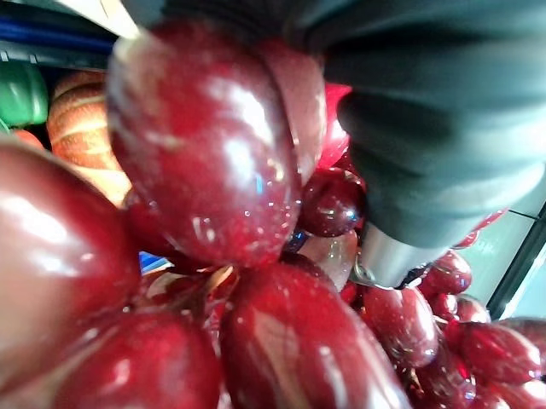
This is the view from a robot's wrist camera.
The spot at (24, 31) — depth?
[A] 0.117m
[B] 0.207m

B

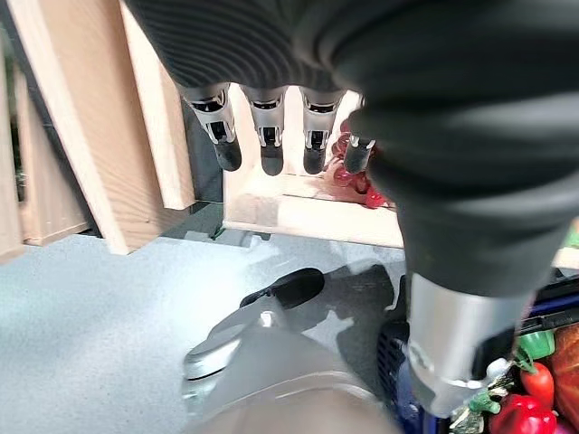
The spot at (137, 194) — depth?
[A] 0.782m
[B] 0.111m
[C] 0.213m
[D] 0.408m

C

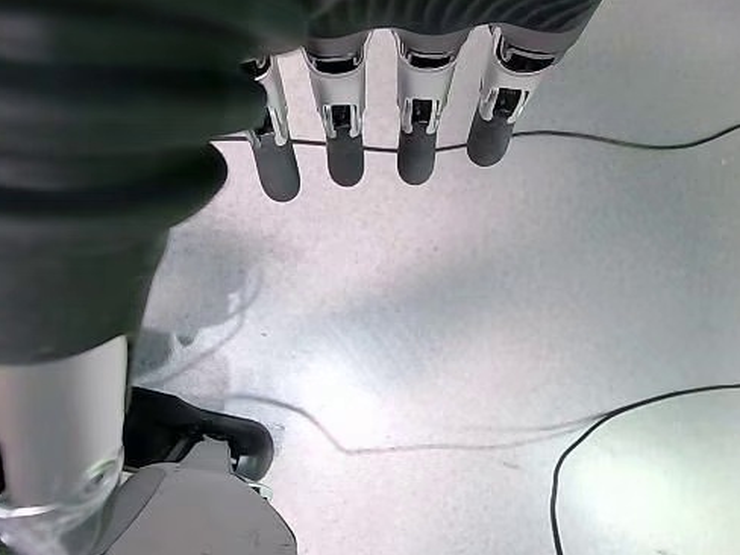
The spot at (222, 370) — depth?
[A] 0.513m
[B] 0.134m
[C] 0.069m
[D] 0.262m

A

